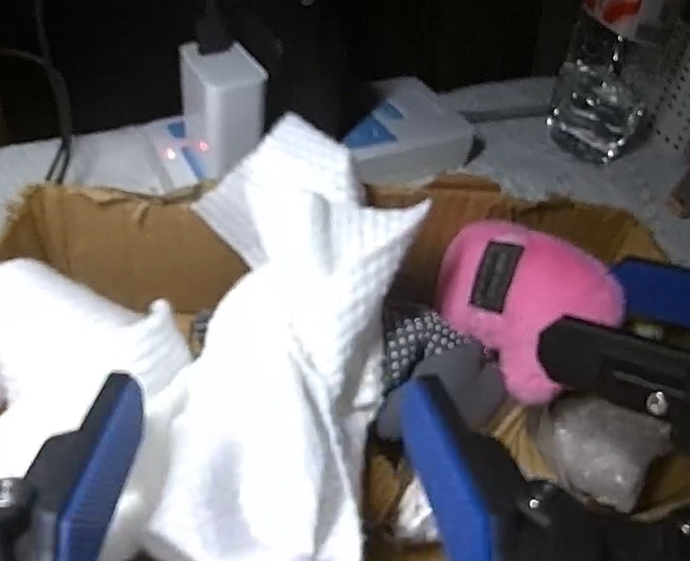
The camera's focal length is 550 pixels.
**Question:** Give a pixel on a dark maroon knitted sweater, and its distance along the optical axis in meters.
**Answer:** Not in this picture.

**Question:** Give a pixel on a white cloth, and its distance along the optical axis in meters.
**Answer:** (281, 360), 0.149 meters

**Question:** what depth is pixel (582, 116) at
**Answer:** About 0.355 meters.

